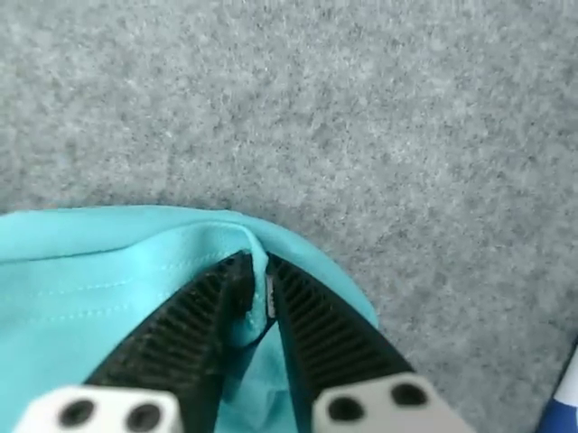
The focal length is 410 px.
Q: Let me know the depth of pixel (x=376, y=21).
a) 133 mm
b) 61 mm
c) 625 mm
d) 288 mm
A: a) 133 mm
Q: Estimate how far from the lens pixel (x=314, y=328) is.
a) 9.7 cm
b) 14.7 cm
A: a) 9.7 cm
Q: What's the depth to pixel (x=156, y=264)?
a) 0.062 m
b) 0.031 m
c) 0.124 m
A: c) 0.124 m
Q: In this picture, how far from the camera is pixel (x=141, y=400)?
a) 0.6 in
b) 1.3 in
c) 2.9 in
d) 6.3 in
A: c) 2.9 in
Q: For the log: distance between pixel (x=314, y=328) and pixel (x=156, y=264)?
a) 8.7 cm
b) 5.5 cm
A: b) 5.5 cm
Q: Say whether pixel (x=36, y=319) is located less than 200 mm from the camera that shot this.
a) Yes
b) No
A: a) Yes
